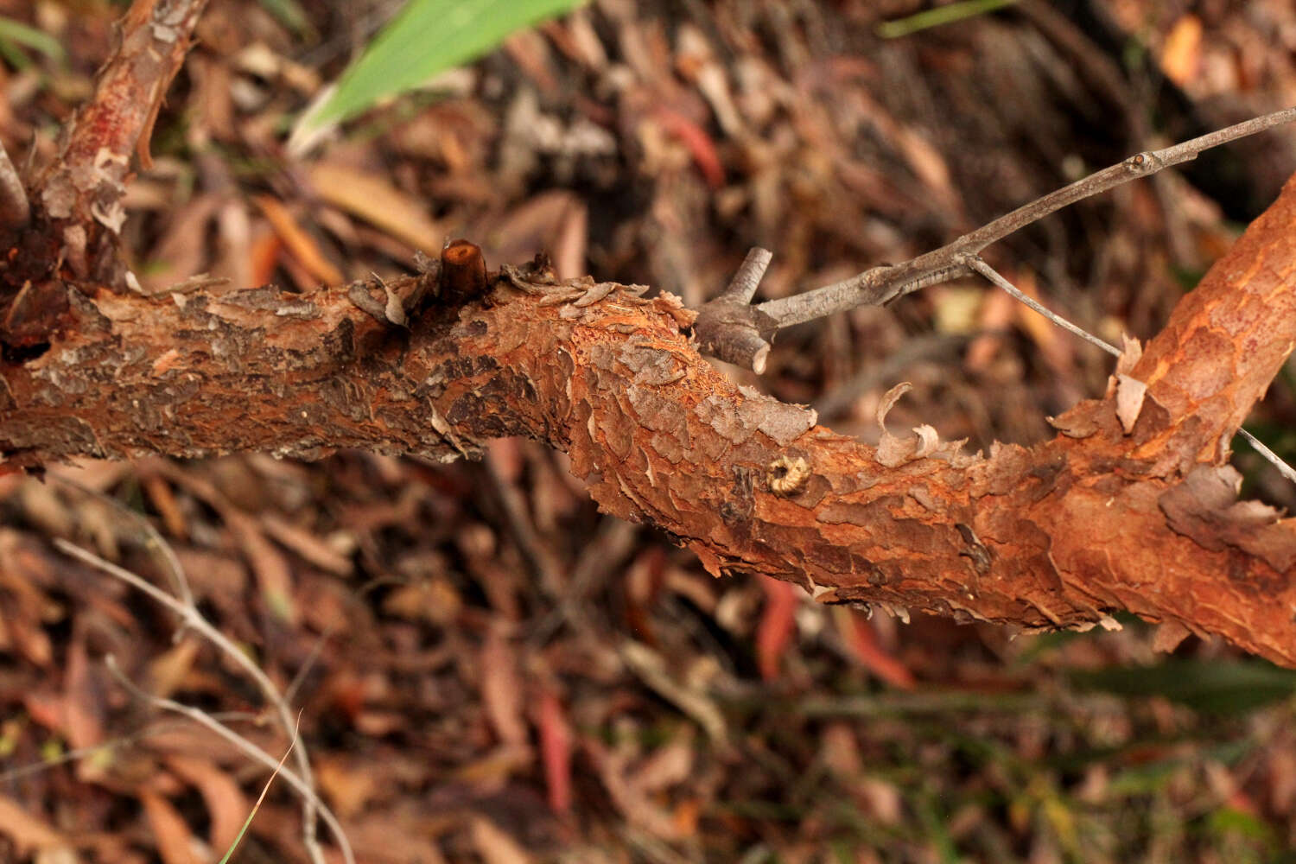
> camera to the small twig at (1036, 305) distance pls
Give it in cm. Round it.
47 cm
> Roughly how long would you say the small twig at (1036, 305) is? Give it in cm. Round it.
5 cm
